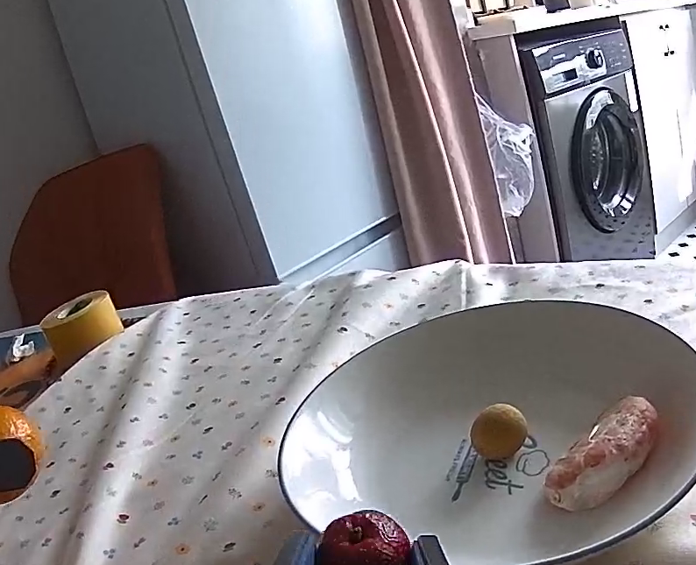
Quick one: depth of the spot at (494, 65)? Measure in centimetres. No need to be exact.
Depth: 156 cm.
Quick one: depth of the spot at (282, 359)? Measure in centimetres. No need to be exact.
Depth: 48 cm.
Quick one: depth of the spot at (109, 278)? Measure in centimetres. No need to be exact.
Depth: 120 cm.
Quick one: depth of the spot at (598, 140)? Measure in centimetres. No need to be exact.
Depth: 177 cm.
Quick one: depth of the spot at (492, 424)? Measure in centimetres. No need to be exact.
Depth: 30 cm.
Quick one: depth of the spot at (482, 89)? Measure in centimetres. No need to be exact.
Depth: 158 cm.
